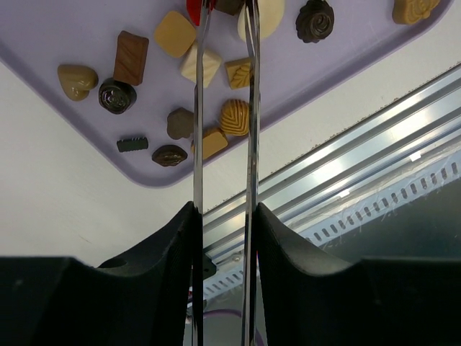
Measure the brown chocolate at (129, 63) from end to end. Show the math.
Real size ≈ 3.4 cm
Opposite edges: (126, 82), (134, 35)
Size in the image = sqrt((134 - 126)^2 + (82 - 35)^2) = 48 px
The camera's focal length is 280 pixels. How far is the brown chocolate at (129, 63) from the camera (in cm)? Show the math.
Depth = focal length * real size / size in the image = 280 * 3.4 / 48 = 19.8 cm
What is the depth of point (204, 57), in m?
0.21
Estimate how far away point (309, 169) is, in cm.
29.4
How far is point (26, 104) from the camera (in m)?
0.24
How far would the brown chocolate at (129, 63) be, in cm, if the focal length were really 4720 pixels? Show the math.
Depth = focal length * real size / size in the image = 4720 * 3.4 / 48 = 334.3 cm
